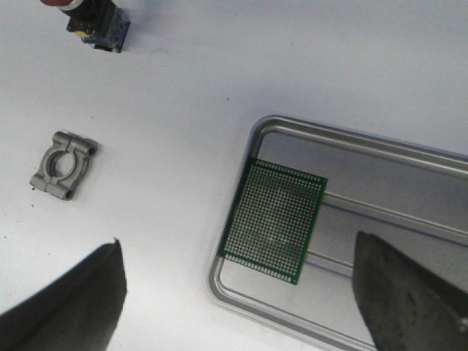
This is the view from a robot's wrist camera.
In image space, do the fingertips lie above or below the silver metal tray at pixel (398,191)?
The fingertips appear below the silver metal tray at pixel (398,191) in the picture.
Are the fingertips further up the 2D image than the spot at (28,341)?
Yes.
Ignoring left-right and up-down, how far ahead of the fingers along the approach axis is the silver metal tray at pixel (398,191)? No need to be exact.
The remaining forward travel before the fingers are even with the silver metal tray at pixel (398,191) is 5 inches.
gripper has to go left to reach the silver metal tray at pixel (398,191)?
No
